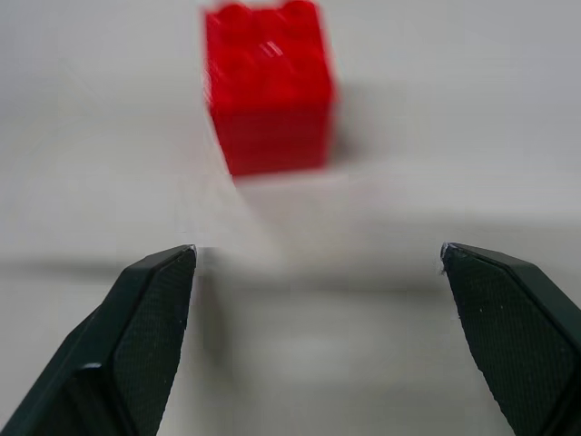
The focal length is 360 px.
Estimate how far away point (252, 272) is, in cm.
10.6
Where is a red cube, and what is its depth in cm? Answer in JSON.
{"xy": [268, 84], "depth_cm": 8.5}
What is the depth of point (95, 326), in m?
0.06
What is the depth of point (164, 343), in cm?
7.5
